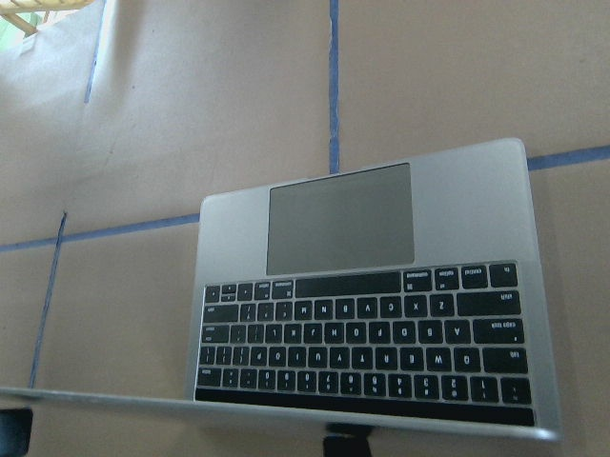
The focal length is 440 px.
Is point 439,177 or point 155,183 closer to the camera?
point 439,177

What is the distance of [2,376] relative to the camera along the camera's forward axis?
56.0 cm

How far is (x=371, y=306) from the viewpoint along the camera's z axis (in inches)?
13.51

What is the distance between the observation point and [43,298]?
1.849 feet

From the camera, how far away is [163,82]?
56.7 cm

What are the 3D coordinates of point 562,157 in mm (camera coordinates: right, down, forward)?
(184, -50, 315)

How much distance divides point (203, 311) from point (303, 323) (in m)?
0.110

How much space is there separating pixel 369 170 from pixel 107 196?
354 mm

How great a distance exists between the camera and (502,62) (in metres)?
0.356

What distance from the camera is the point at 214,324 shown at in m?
0.412

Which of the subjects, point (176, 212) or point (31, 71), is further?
point (31, 71)

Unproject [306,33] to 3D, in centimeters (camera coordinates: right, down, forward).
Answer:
(0.0, -20.6, 46.9)

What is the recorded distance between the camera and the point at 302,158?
1.400 ft

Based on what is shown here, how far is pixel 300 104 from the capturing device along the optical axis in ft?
1.466

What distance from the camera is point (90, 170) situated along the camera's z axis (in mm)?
591

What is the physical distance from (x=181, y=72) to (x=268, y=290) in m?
0.322

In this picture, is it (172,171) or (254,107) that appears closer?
(254,107)

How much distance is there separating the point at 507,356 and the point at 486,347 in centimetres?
1.4

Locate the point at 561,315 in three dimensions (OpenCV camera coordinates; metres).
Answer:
(0.168, 0.058, 0.289)

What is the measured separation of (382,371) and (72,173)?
507mm

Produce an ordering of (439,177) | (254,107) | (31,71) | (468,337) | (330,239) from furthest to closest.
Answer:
(31,71), (254,107), (330,239), (439,177), (468,337)

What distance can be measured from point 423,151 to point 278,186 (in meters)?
0.137

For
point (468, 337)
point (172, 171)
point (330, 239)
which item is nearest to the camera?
point (468, 337)
